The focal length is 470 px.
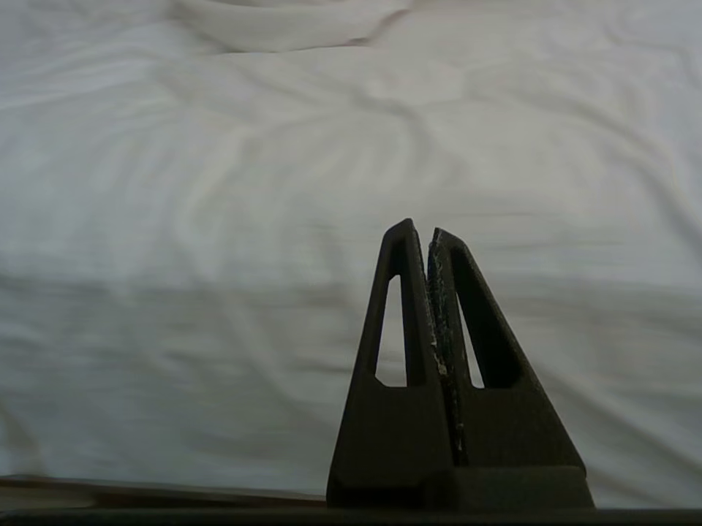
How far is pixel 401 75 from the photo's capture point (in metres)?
0.407

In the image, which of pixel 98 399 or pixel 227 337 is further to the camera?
pixel 98 399

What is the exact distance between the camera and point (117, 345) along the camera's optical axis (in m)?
0.325

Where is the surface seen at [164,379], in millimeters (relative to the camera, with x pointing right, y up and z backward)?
(-127, -80, -336)

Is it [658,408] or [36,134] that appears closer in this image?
[658,408]

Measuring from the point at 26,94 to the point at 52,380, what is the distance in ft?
0.759

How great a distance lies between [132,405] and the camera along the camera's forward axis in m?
0.359

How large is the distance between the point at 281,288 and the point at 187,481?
0.236m

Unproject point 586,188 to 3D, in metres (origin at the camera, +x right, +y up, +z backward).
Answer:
(0.141, 0.045, -0.273)

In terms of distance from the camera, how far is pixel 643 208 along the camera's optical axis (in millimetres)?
263

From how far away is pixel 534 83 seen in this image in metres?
0.378

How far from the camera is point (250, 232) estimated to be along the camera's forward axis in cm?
29.0

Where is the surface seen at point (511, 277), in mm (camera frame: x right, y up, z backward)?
(90, -8, -259)

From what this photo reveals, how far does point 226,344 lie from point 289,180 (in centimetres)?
11.1

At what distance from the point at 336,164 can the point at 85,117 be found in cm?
20.3

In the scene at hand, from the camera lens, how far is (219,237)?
0.962ft

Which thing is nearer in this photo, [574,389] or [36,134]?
[574,389]

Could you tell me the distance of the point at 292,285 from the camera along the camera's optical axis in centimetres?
28.2

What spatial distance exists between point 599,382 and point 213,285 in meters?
0.237

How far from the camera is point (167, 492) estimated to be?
1.392 ft

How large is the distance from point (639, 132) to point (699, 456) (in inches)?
8.45
